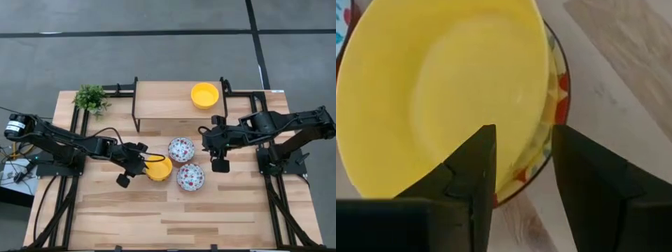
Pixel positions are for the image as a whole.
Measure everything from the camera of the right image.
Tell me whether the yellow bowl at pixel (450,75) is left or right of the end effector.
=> left
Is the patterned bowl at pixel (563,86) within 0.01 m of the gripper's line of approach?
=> No.
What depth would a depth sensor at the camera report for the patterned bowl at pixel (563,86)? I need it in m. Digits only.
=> 0.135
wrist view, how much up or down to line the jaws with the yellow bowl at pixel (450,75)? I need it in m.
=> 0.002 up
